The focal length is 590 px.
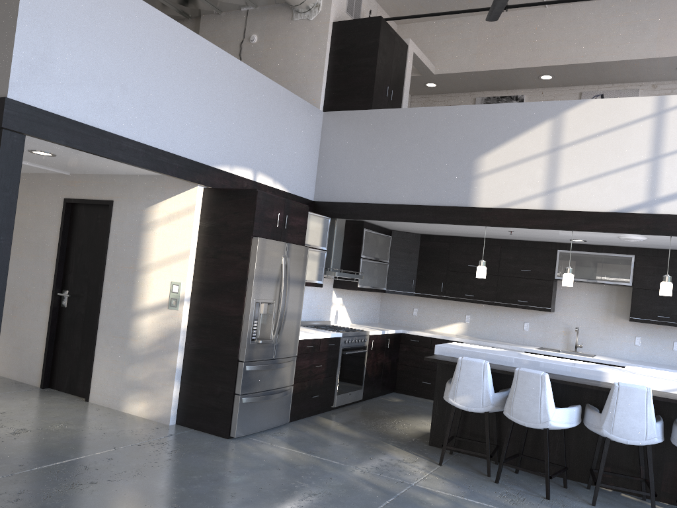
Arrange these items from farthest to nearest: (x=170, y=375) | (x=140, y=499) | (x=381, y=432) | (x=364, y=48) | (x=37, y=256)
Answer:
(x=364, y=48), (x=37, y=256), (x=381, y=432), (x=170, y=375), (x=140, y=499)

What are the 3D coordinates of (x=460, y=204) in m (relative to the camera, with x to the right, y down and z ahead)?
(1.30, -0.63, 6.25)

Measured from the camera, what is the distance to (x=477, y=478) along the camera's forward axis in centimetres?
475

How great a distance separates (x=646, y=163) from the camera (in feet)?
17.8

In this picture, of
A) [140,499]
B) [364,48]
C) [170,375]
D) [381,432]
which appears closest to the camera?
[140,499]

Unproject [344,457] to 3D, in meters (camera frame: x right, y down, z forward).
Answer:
(0.05, 1.63, 4.92)

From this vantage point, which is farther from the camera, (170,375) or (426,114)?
(426,114)

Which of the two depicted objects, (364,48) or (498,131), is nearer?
(498,131)

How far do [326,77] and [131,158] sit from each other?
3327 mm

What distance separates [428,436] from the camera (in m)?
5.96

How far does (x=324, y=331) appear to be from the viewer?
6.63 m

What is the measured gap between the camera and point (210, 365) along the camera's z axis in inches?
206

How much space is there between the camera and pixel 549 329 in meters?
7.91

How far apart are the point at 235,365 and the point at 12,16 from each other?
10.0 ft

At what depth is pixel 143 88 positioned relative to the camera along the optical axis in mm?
4712

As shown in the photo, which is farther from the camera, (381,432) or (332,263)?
(332,263)

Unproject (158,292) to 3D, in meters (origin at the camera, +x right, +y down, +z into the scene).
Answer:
(-1.69, 0.28, 5.49)

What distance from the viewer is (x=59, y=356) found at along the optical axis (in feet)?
20.2

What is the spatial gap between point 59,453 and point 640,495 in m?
4.52

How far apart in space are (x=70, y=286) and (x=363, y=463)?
11.8 ft

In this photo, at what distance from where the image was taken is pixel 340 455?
4.97 m

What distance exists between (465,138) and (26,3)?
4.21 meters

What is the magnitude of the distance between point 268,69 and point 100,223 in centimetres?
303
